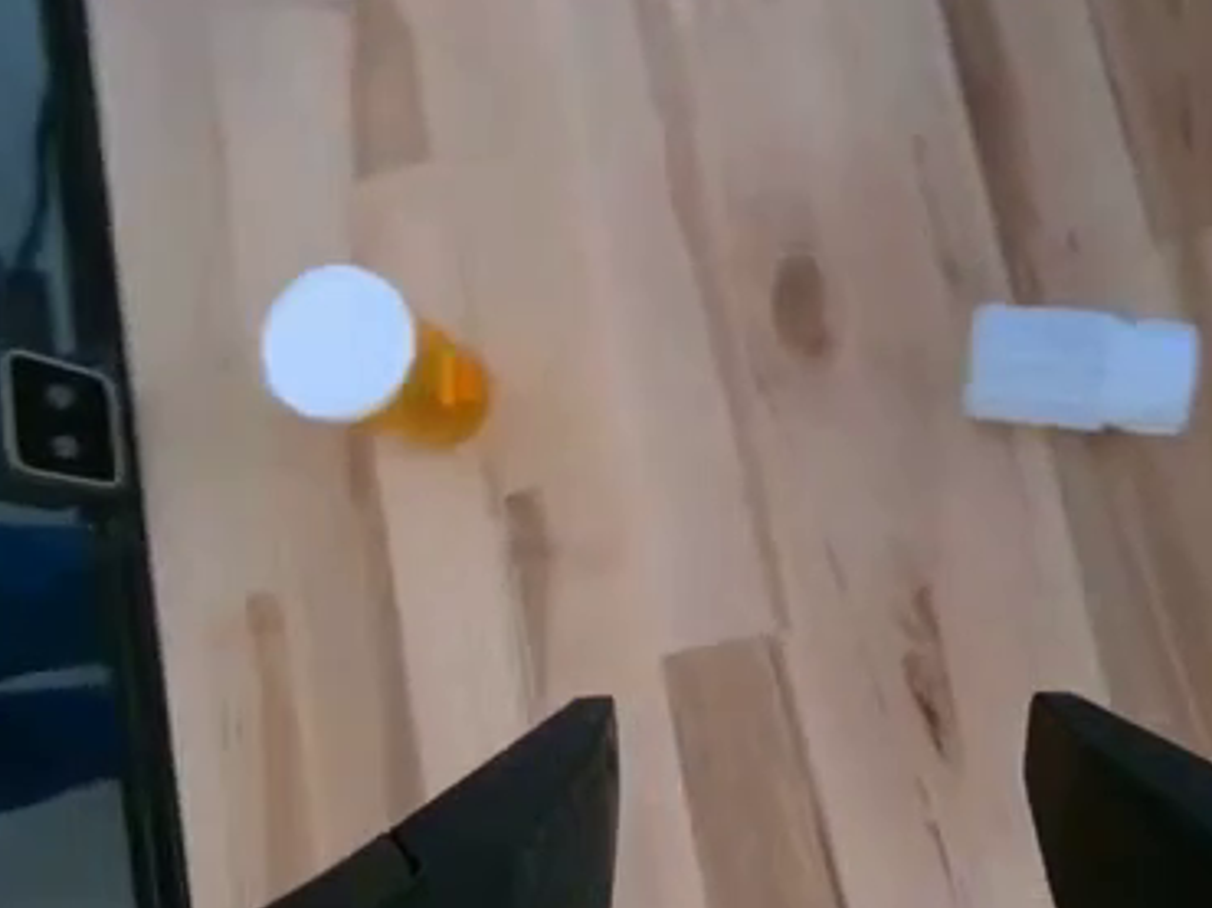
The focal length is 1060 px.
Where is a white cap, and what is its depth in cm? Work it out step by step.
Location: (342, 329)
Edges: (339, 267), (339, 421)
Span in the image = 421 − 267 = 154 px
True span ≈ 4.5 cm
Depth = focal length × true span / span in the image = 1060 × 4.5 / 154 = 31.0 cm
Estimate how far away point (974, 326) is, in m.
0.308
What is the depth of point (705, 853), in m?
0.337
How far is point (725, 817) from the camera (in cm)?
33.7
